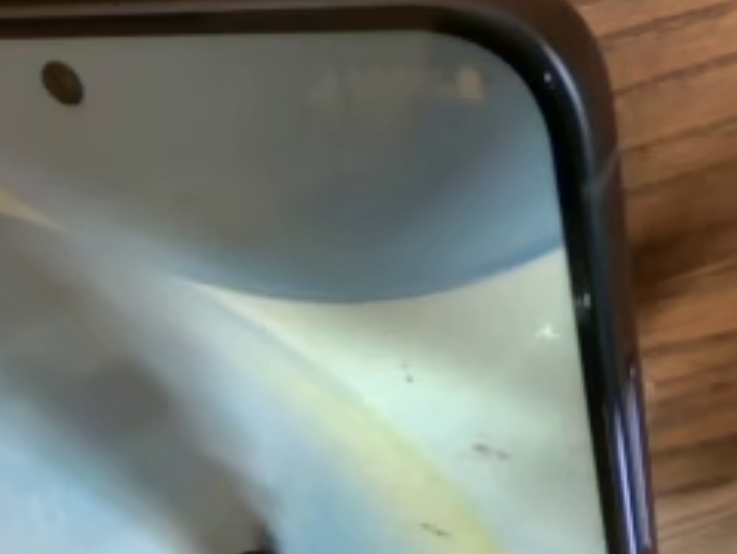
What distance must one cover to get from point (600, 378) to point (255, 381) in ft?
0.093

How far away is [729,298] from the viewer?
0.145 metres

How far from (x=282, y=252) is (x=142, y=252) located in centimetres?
1.1

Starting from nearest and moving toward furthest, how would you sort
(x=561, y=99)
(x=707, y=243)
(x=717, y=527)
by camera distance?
(x=561, y=99)
(x=707, y=243)
(x=717, y=527)

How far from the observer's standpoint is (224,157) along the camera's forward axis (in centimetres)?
7.5

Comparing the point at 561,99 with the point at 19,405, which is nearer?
the point at 561,99

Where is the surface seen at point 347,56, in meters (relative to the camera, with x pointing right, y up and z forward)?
(-0.001, 0.015, 0.069)

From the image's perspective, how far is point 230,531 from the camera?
0.310 feet

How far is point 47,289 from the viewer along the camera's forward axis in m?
0.086

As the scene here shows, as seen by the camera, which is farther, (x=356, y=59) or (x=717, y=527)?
(x=717, y=527)

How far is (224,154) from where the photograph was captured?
0.247 ft

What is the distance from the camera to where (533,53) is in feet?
0.220

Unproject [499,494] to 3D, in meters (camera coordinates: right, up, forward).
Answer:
(0.012, -0.019, 0.086)

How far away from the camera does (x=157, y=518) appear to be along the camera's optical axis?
9.8 centimetres

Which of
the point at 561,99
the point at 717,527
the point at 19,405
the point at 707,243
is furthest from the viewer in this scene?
the point at 717,527

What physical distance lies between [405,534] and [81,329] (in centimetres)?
3.2

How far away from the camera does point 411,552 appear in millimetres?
90

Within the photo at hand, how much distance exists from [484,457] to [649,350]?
73 mm

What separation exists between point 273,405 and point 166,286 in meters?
0.013

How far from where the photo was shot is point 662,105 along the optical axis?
0.417 ft

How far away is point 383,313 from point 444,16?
0.024m

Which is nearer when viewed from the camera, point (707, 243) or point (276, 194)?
point (276, 194)

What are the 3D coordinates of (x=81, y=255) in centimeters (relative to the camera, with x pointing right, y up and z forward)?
(-2.2, 0.2, 8.3)
